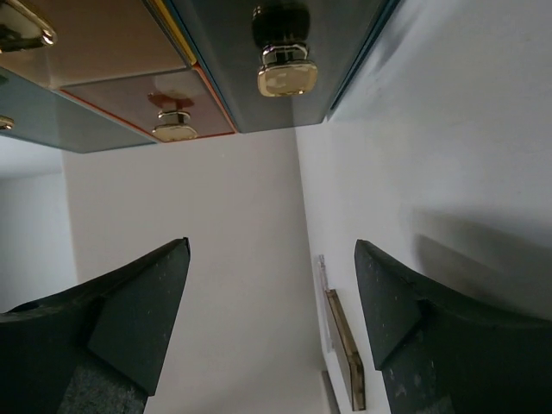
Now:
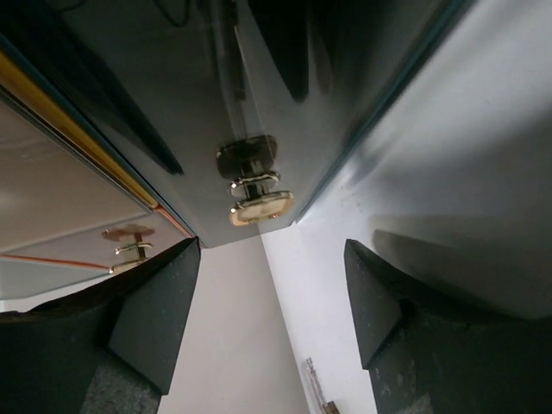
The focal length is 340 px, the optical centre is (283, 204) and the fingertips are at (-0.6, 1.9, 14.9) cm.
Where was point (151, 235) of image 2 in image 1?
[190, 107]
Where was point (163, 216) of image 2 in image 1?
[200, 78]
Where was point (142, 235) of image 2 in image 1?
[183, 104]
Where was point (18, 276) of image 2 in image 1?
[78, 122]
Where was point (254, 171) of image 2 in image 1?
[284, 40]
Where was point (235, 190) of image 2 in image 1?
[266, 57]
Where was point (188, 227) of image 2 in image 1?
[222, 97]
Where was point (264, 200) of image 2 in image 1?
[290, 66]
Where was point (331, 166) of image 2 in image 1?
[361, 47]
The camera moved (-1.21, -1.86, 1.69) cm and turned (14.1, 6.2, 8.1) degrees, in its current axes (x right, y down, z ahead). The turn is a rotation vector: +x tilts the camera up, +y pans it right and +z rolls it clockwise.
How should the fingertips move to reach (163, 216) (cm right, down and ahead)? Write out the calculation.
Same point in image 1: (200, 78)
Lens distortion: small
With the camera's turn undone = (200, 78) rotated by (-14.1, -6.2, -8.1) degrees = (154, 179)
Disparity in y = 179 - 216 = -37 px
Pixels from centre = 179 - 204 = -25 px
Depth = (focal length · move down - pixels from centre · move ahead) / disparity = (340 · (-1.86) - (-25) · 1.69) / (-37) = (-632.4 - (-42.25)) / (-37) = -590.15 / (-37) = 15.9 cm
Right of the camera = (x - centre x) · depth / focal length = (163 - 283) · 15.9 / 340 = -5.6 cm
Down from the camera = (y - centre y) · depth / focal length = (216 - 204) · 15.9 / 340 = 0.6 cm
Offset = (right, down, depth) - fingertips = (-5.6, 0.6, 15.9) - (-0.6, 1.9, 14.9) = (-5.0, -1.3, 1.0) cm
Between the fingers? no
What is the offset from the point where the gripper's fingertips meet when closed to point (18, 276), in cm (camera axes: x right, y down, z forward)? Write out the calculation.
Same point in image 1: (78, 122)
Lens distortion: small
With the camera's turn undone = (78, 122) rotated by (-14.1, -6.2, -8.1) degrees = (24, 238)
Disparity in y = 238 - 276 = -38 px
Pixels from centre = 238 - 204 = 34 px
Depth = (focal length · move down - pixels from centre · move ahead) / disparity = (340 · (-1.86) - 34 · 1.69) / (-38) = (-632.4 - 57.46) / (-38) = -689.86 / (-38) = 18.2 cm
Right of the camera ≈ -14.4 cm
Down from the camera ≈ 3.9 cm
Offset = (right, down, depth) - fingertips = (-14.4, 3.9, 18.2) - (-0.6, 1.9, 14.9) = (-13.8, 2.0, 3.3) cm
Between the fingers? no
